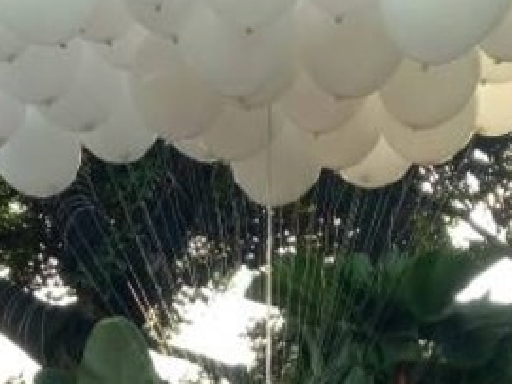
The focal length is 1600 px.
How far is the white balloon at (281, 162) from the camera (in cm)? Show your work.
Edge pixels: (246, 197), (311, 139)
True size ≈ 27.4 cm
Apparent size = √((311 - 246)² + (197 - 139)²) = 87 px
Distance = focal length · true size / apparent size = 1600 · 27.4 / 87 = 503.9 cm
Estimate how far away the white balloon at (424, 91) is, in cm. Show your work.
Edge pixels: (380, 92), (474, 91)
True size ≈ 26.1 cm
Apparent size = √((474 - 380)² + (92 - 91)²) = 94 px
Distance = focal length · true size / apparent size = 1600 · 26.1 / 94 = 444.3 cm
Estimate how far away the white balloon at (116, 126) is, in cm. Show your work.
Edge pixels: (128, 80), (89, 154)
True size ≈ 26.0 cm
Apparent size = √((128 - 89)² + (154 - 80)²) = 84 px
Distance = focal length · true size / apparent size = 1600 · 26.0 / 84 = 495.2 cm
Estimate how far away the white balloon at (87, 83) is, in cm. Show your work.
Edge pixels: (106, 50), (64, 130)
True size ≈ 26.7 cm
Apparent size = √((106 - 64)² + (130 - 50)²) = 90 px
Distance = focal length · true size / apparent size = 1600 · 26.7 / 90 = 474.7 cm
